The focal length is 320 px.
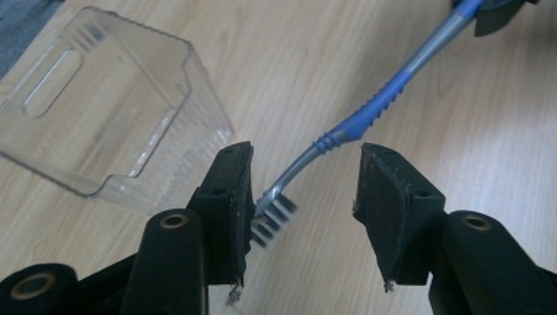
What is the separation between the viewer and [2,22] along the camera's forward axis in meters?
1.48

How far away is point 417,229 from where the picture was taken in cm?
7.5

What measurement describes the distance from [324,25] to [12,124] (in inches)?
10.70

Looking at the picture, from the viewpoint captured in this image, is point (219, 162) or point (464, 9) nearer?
point (219, 162)

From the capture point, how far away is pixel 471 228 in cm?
6.7

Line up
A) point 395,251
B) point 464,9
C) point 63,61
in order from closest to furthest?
point 395,251
point 464,9
point 63,61

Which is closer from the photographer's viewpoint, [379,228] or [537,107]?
[379,228]

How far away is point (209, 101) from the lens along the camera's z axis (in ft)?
0.76

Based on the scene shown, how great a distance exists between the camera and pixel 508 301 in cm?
4.9

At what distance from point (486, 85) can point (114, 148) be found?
0.34 m

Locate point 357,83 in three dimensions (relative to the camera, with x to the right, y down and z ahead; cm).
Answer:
(7.2, -6.7, 28.7)

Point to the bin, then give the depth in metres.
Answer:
(99, 108), 0.260 metres

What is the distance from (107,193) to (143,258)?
12.9 cm

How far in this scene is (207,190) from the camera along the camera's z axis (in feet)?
0.26

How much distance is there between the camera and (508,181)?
231 mm

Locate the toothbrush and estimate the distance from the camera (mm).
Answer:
(375, 105), 138 mm

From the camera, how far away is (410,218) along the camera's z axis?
0.07 meters

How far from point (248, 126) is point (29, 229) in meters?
0.22

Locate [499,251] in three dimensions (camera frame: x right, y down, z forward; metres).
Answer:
(0.042, 0.018, 0.060)
